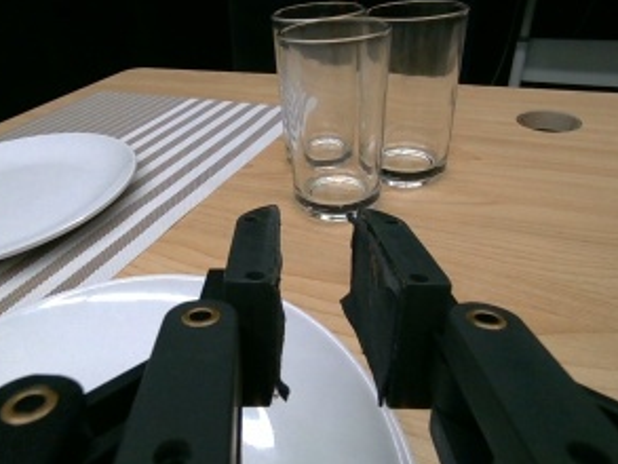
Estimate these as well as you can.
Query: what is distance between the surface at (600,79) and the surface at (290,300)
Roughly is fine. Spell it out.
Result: One hundred seventy-six centimetres.
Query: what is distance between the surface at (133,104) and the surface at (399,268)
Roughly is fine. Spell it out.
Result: Fifty-one centimetres.
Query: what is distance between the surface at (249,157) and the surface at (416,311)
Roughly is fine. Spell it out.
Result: Thirty-two centimetres.
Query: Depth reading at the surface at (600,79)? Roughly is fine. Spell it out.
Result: One hundred fifty-nine centimetres.
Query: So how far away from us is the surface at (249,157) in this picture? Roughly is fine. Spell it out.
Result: Thirty-eight centimetres.
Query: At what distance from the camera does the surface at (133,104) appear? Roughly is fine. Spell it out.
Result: Fifty-two centimetres.
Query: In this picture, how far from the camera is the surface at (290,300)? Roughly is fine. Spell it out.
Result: Twenty-three centimetres.
